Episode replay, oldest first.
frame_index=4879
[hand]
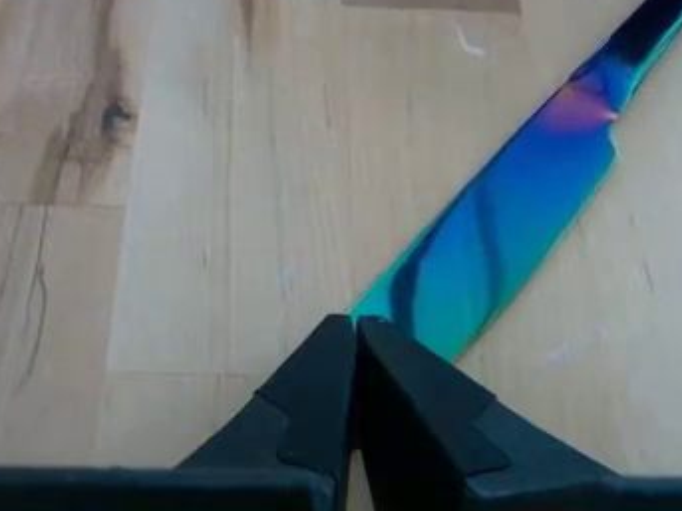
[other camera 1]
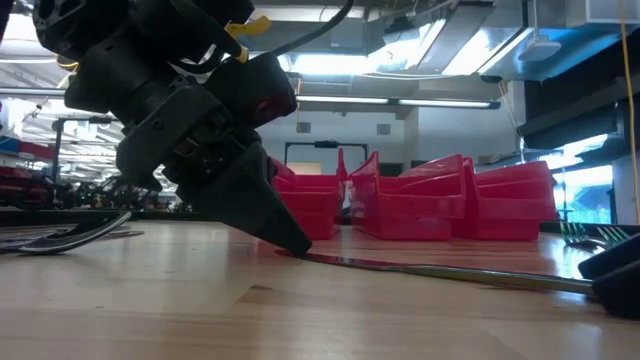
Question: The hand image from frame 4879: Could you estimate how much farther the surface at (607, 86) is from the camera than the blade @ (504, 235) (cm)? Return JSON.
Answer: {"value_cm": 2.3}

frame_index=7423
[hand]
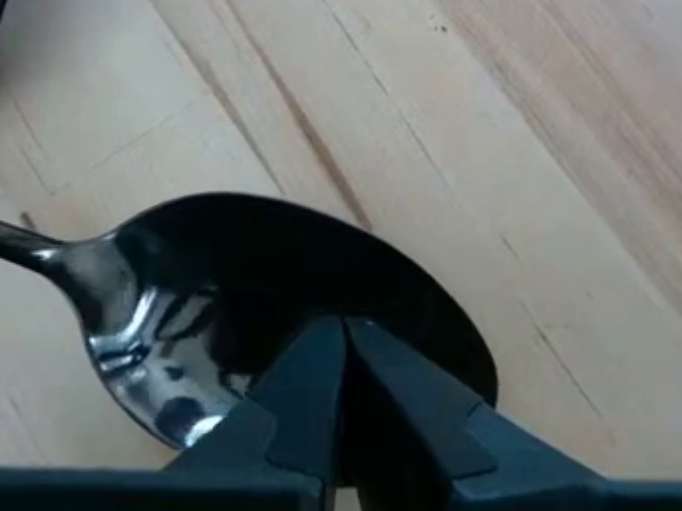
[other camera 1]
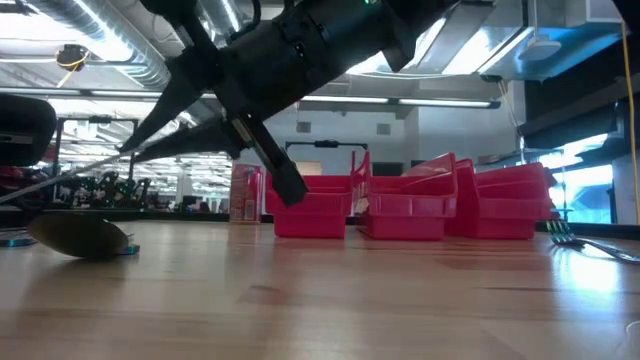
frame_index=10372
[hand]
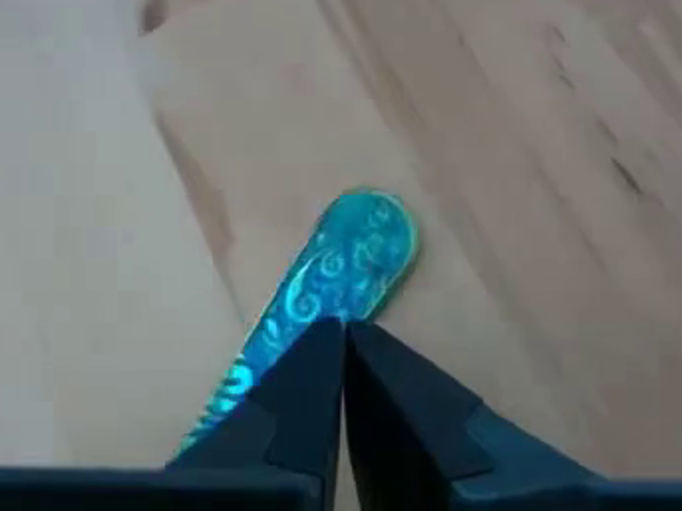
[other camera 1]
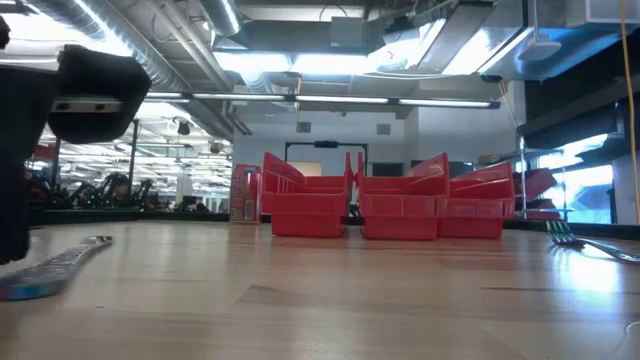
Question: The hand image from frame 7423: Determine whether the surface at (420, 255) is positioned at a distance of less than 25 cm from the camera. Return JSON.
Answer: {"value": true}

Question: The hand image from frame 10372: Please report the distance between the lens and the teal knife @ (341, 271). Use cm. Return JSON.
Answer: {"value_cm": 12.2}

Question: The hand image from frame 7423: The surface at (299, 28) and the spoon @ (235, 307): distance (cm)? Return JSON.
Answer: {"value_cm": 5.0}

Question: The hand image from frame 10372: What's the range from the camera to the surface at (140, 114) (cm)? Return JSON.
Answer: {"value_cm": 14.8}

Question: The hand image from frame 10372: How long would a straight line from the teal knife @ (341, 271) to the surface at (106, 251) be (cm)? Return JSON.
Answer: {"value_cm": 5.6}

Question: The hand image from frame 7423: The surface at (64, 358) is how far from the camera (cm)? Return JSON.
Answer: {"value_cm": 10.1}

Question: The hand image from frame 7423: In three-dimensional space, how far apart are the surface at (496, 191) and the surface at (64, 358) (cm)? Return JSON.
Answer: {"value_cm": 7.5}

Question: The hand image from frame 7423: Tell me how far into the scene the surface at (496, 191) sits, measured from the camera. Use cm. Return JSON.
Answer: {"value_cm": 10.8}

